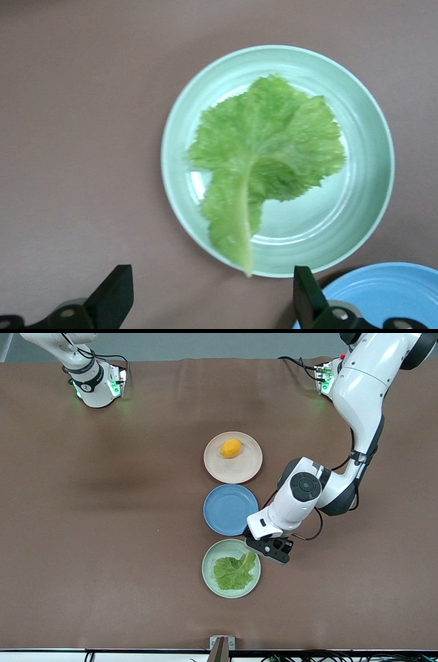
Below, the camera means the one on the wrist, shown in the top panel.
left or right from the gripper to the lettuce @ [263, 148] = Right
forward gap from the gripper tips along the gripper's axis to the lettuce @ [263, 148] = 9.5 centimeters
